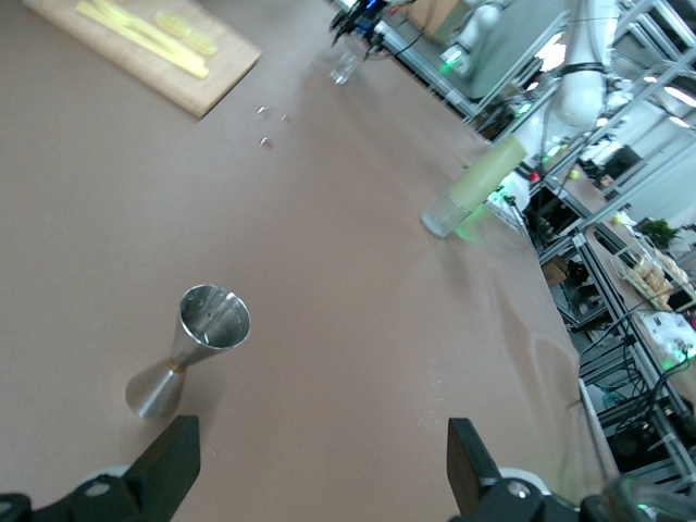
Prompt: does the silvery hourglass jigger at column 194, row 350 sit further than 20 centimetres away from the lens
Response: yes

Prompt: does point column 560, row 330 sit further than 40 centimetres away from the lens
Response: yes

Prompt: does point column 301, row 60 sit further than 200 centimetres away from the lens
Response: no

